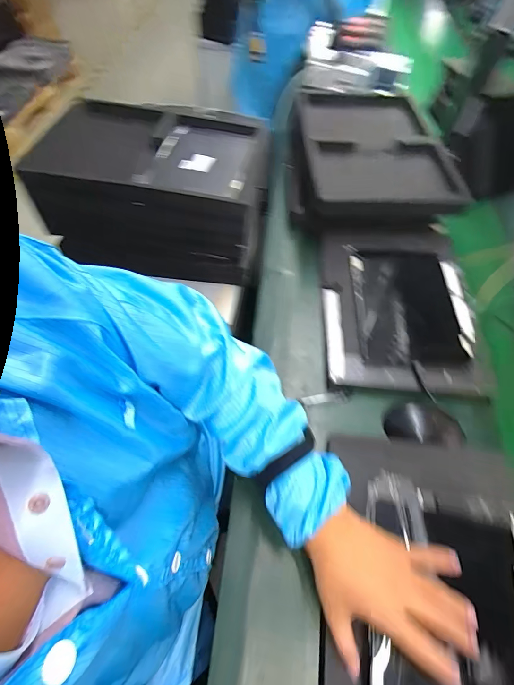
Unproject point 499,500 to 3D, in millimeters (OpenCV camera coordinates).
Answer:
(311, 202, 446)

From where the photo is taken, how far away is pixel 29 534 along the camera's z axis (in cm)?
20.1

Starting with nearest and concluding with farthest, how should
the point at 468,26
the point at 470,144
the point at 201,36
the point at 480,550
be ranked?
1. the point at 480,550
2. the point at 470,144
3. the point at 468,26
4. the point at 201,36

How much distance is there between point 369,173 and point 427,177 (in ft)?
0.38

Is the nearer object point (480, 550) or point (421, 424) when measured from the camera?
point (480, 550)

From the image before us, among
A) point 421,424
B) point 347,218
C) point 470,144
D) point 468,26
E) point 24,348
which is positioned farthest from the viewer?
point 468,26

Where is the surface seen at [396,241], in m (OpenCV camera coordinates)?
(0.273, -0.197, 0.680)

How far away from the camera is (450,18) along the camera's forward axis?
1397 millimetres

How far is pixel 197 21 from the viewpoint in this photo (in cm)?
156.2

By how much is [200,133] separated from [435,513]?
816 mm

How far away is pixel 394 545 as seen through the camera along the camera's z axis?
1.226 feet

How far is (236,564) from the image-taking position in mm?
456

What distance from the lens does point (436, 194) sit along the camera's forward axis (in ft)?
2.20

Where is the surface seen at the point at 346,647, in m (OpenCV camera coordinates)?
(0.089, 0.304, 0.346)

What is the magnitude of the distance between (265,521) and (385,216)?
1.898ft

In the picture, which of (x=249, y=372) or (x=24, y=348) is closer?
(x=24, y=348)

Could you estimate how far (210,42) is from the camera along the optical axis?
61.91 inches

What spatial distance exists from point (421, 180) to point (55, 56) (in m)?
2.27

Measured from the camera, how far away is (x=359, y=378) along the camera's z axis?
54.7cm

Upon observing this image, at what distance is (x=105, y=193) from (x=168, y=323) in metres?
0.41

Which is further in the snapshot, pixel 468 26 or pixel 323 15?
pixel 468 26

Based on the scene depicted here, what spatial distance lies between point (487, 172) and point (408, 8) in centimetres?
91.5

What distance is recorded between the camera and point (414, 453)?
478 mm
